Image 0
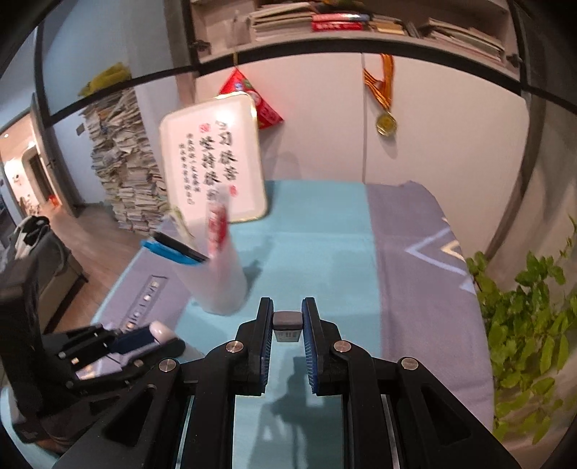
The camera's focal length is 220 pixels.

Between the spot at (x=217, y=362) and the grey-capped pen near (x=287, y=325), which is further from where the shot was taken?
grey-capped pen near (x=287, y=325)
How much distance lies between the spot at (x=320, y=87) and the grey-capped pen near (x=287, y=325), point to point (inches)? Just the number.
23.1
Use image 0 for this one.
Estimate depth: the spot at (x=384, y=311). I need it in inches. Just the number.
9.3
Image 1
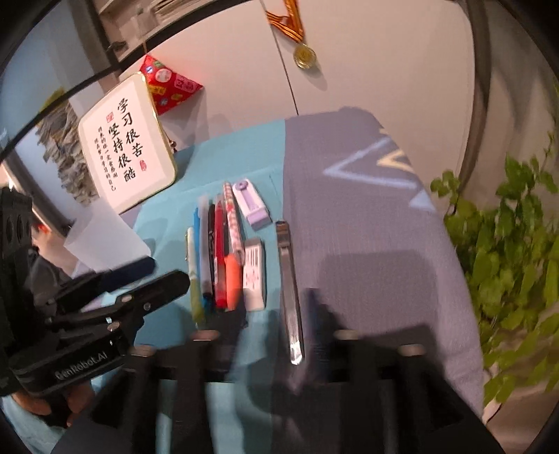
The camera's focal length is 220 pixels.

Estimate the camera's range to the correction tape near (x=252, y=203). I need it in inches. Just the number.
8.5
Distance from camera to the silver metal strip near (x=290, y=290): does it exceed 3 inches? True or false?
True.
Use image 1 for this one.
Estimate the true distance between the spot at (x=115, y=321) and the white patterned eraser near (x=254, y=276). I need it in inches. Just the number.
4.2
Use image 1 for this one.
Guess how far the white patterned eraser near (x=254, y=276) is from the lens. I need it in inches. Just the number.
6.5
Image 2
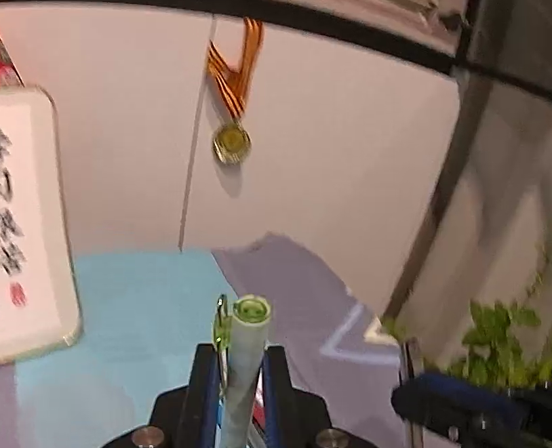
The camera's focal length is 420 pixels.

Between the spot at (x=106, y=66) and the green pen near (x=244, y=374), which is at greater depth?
spot at (x=106, y=66)
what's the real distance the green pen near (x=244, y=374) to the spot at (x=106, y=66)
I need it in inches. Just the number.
22.0
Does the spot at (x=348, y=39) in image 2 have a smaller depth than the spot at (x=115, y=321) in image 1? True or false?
False.
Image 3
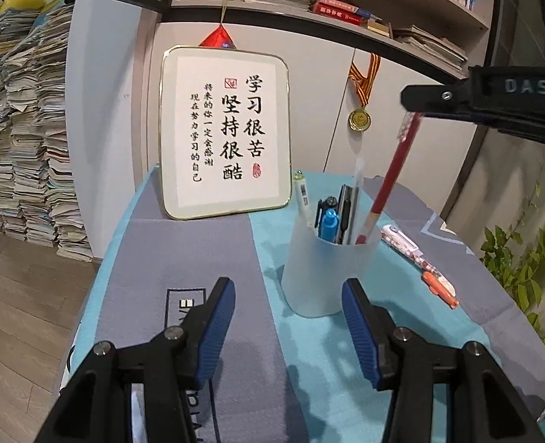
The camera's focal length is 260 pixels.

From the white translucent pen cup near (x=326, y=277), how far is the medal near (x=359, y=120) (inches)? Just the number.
22.3
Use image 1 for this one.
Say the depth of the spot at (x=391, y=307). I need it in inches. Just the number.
5.1
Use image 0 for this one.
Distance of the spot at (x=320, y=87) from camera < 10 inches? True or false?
False.
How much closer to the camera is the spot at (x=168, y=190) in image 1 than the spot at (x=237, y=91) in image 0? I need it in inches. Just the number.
5.2
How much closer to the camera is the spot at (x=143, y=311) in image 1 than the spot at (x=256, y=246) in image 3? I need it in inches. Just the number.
8.1
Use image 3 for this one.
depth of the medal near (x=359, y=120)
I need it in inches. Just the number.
24.7
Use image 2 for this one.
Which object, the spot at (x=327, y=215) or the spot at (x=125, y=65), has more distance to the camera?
spot at (x=327, y=215)
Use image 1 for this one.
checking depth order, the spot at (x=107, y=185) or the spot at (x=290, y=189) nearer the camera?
spot at (x=290, y=189)
